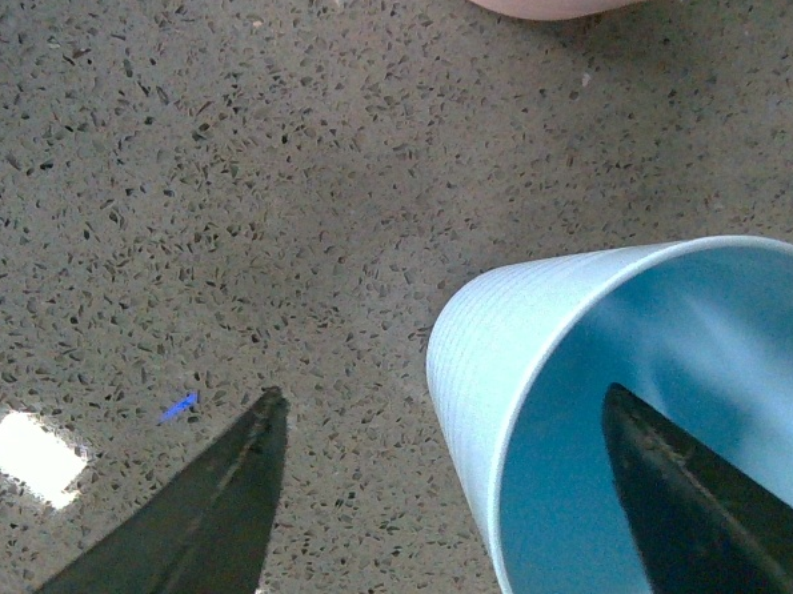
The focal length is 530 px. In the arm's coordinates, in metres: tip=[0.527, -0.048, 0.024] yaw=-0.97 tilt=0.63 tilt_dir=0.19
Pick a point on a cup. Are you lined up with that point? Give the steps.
Cup: at (709, 326)
Going straight down, the gripper lands at: (444, 399)
Offset right in the image ≈ 0.063 m
Offset up in the image ≈ 0.014 m
Image right, in the arm's axes = (cos(yaw), sin(yaw)) = (cos(-0.97), sin(-0.97)) = (0.565, -0.825)
Image up, in the arm's axes = (-sin(yaw), cos(yaw)) = (0.825, 0.565)
Move = offset right * image right + offset up * image up = 0.063 * (0.565, -0.825) + 0.014 * (0.825, 0.565) = (0.047, -0.044) m
New position = tip + move = (0.527, -0.048) + (0.047, -0.044) = (0.574, -0.092) m
Distance to move = sqrt(0.047^2 + (-0.044)^2) = 0.064 m
Lined up (within 0.02 m)? 0.064 >= 0.02, so no
